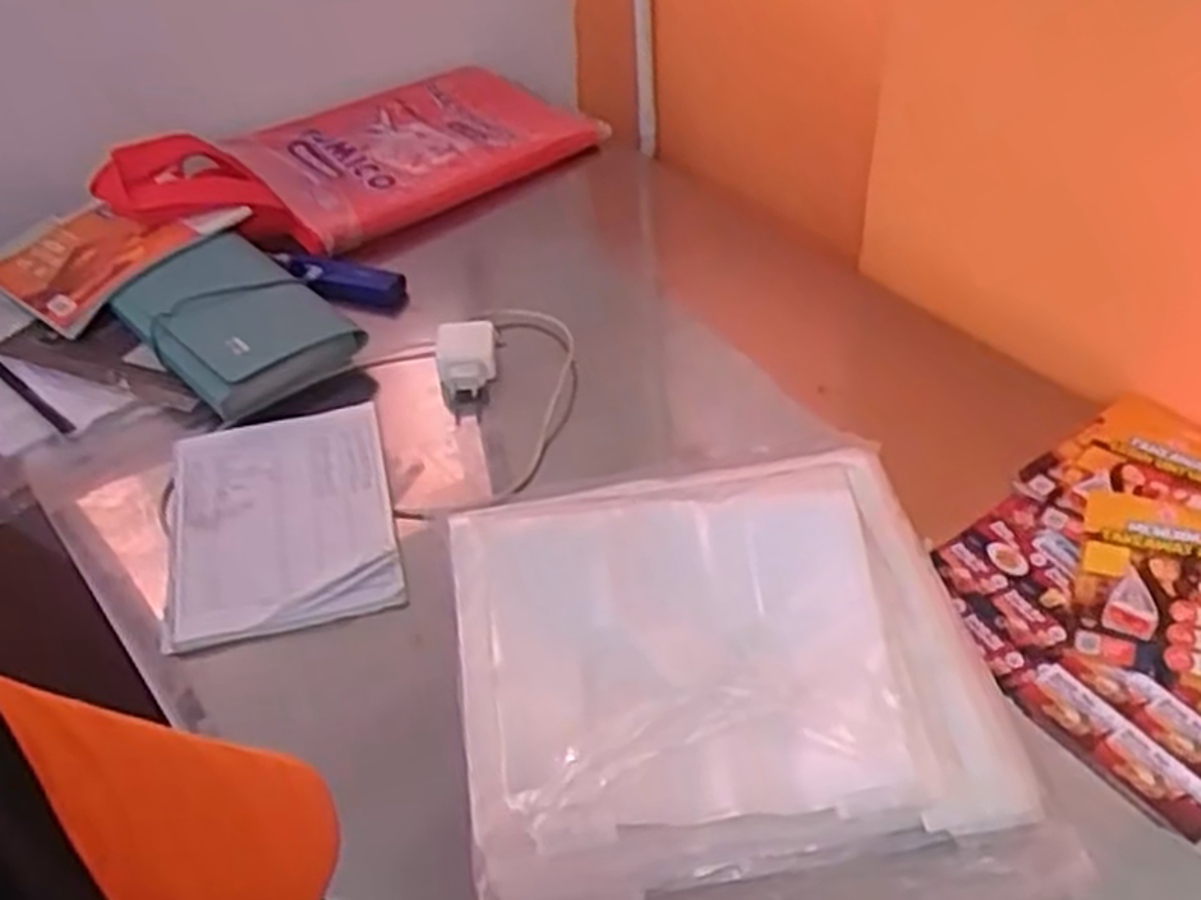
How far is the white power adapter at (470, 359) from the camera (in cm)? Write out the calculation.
Endpoints: (457, 322), (457, 410)
Physical size: about 7.5 cm
Size in the image = 410 - 322 = 88 px
Focal length: about 1130 px
Distance from the camera = focal length * physical size / size in the image = 1130 * 7.5 / 88 = 96.3 cm
